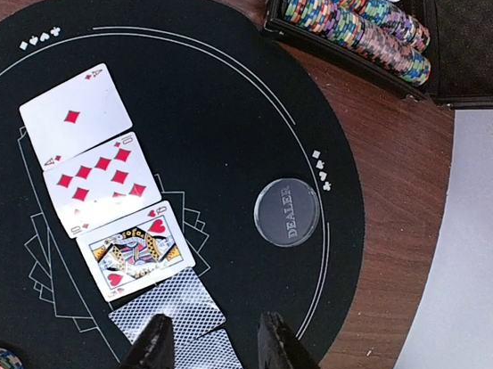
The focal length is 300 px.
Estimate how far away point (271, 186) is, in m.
0.255
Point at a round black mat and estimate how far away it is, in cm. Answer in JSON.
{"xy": [217, 87], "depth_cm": 25.5}
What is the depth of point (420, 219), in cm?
30.6
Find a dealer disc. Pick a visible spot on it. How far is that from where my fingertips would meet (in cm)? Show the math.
Where the fingertips would meet: pixel (216, 327), depth ≈ 9.2 cm
Dealer disc: pixel (287, 212), depth ≈ 25.8 cm
Forward = object depth - fingertip depth = 25.8 - 9.2 = 16.6 cm
Right of the fingertips ≈ 6.5 cm
Down from the fingertips ≈ -1.3 cm
Straight-line distance = sqrt(forward^2 + right^2 + down^2) = sqrt(16.6^2 + 6.5^2 + (-1.3)^2) = 17.9 cm
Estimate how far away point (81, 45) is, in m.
0.233
